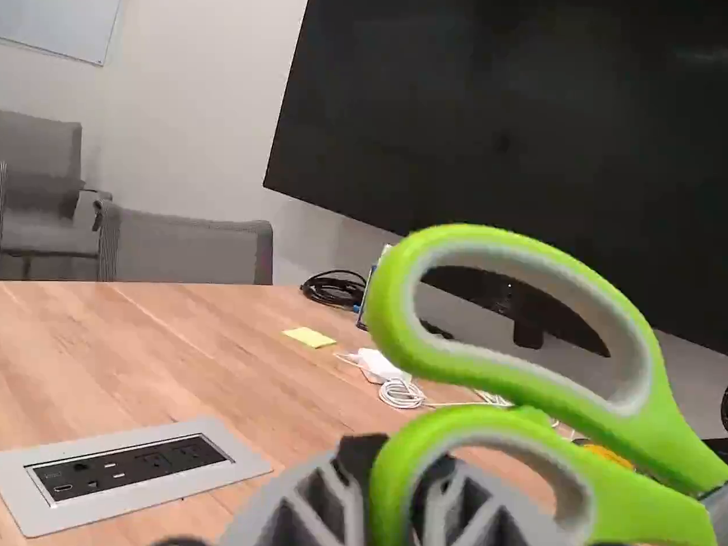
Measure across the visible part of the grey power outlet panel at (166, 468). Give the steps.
True span ≈ 24.4 cm
Opposite edges: (1, 496), (257, 454)
Apparent span = √((257 − 1)² + (496 − 454)²) = 259 px
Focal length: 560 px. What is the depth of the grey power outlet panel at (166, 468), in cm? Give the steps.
Depth = focal length × true span / apparent span = 560 × 24.4 / 259 = 52.8 cm
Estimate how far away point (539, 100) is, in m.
1.072
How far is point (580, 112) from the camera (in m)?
1.024
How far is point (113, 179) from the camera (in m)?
2.273
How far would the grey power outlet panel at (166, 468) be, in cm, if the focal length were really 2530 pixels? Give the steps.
Depth = focal length × true span / apparent span = 2530 × 24.4 / 259 = 238.3 cm
